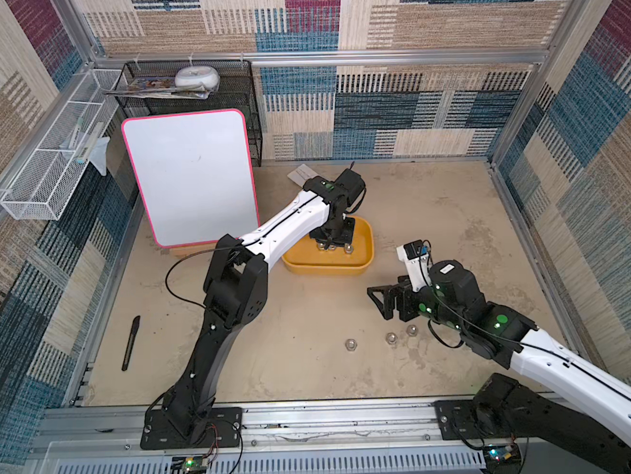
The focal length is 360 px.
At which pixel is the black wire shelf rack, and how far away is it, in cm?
(237, 77), 97.1 cm
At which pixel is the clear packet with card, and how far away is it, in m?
(300, 176), 1.180 m
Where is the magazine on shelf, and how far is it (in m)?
(153, 86), 0.934 m
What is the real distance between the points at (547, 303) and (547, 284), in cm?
8.4
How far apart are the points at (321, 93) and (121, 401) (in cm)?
91.6
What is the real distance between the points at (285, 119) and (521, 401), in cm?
89.9
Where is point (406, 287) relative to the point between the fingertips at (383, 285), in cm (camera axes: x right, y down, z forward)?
2.3, -2.1, -10.1
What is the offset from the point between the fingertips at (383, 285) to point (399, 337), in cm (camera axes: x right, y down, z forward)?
5.5, 14.2, 7.6
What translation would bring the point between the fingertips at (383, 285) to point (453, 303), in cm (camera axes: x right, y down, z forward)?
7.8, -1.5, -19.0
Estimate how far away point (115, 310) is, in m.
0.921
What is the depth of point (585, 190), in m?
0.873
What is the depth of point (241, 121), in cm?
84.9
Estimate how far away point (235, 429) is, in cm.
74.2
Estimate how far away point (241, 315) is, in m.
0.567
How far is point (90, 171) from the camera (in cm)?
74.4
